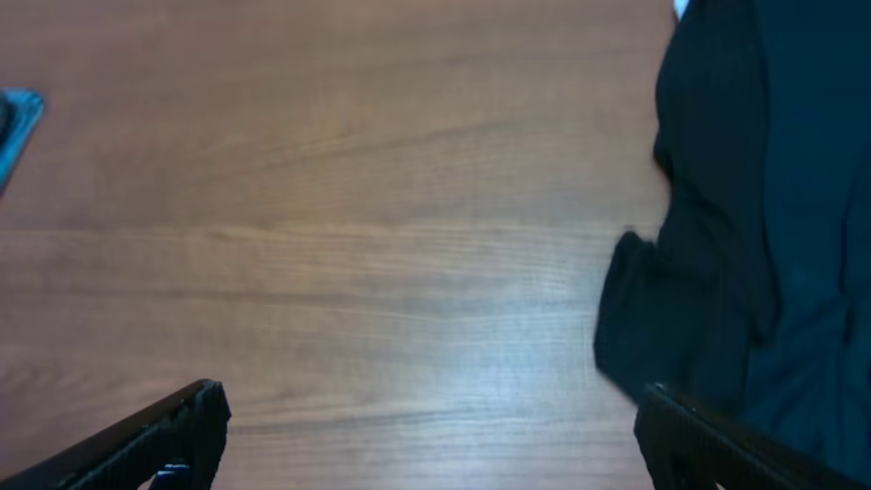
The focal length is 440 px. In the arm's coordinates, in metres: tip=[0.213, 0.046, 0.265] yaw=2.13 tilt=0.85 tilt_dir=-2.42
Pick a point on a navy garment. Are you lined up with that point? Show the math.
Navy garment: pixel (736, 305)
Going straight down, the gripper lands at: (497, 426)
Gap right in the image ≈ 0.182 m
Gap up in the image ≈ 0.083 m
Image right, in the arm's axes = (cos(yaw), sin(yaw)) = (cos(2.13), sin(2.13)) = (-0.531, 0.848)
Image up, in the arm's axes = (-sin(yaw), cos(yaw)) = (-0.848, -0.531)
Move = gap right × image right + gap up × image up = 0.182 × (-0.531, 0.848) + 0.083 × (-0.848, -0.531) = (-0.167, 0.110) m
Goal = tip + move = (0.213, 0.046) + (-0.167, 0.110) = (0.046, 0.156) m
Distance to move = √((-0.167)² + 0.110²) = 0.200 m
Lined up (within 0.02 m)? 0.200 ≥ 0.02, so no
